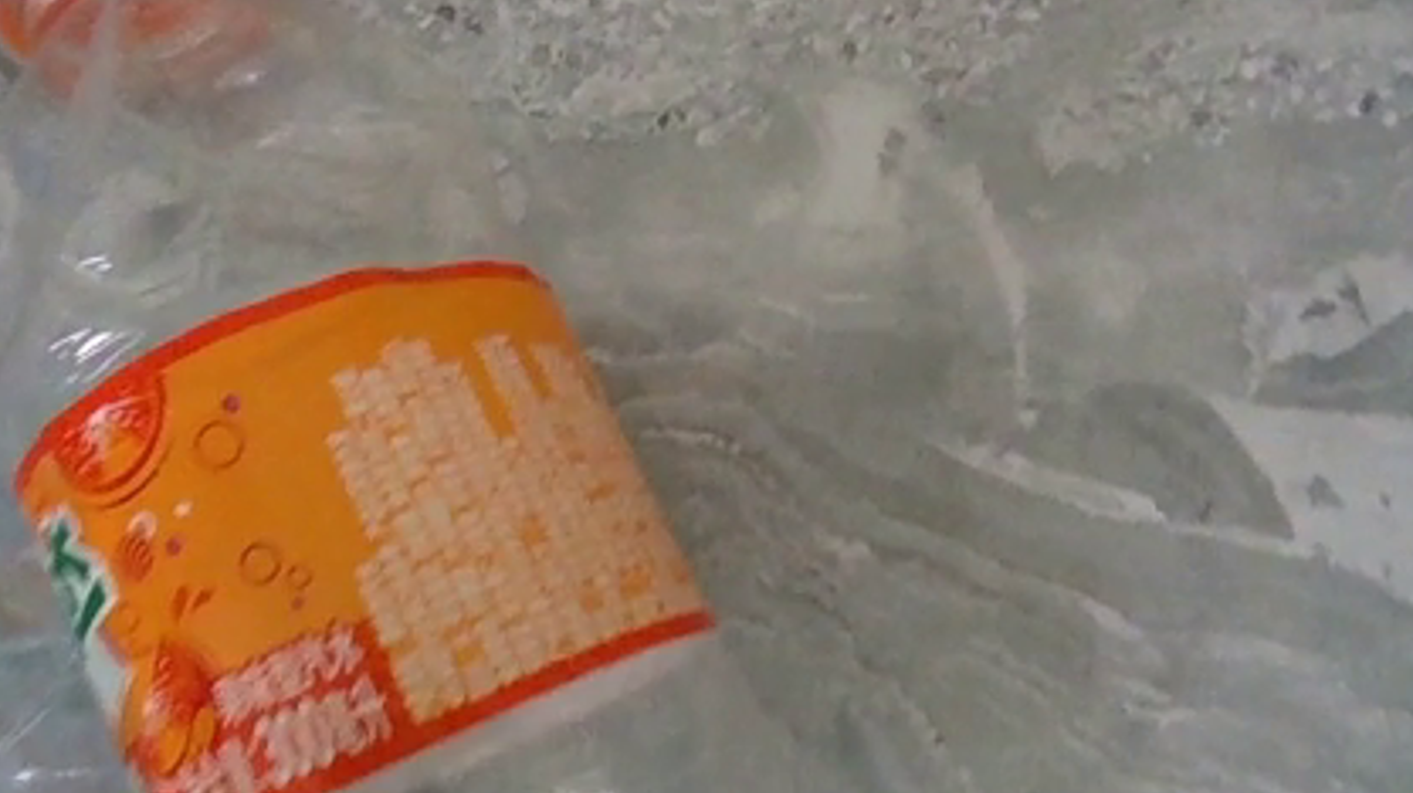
Is the 3 cm finger gap wide enough to fit the label? Format: JSON
Answer:
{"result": false}
Which way should someone move the label so it appears centred left-to-right in the photo, with the camera unchanged? Format: JSON
Answer:
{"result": "right"}
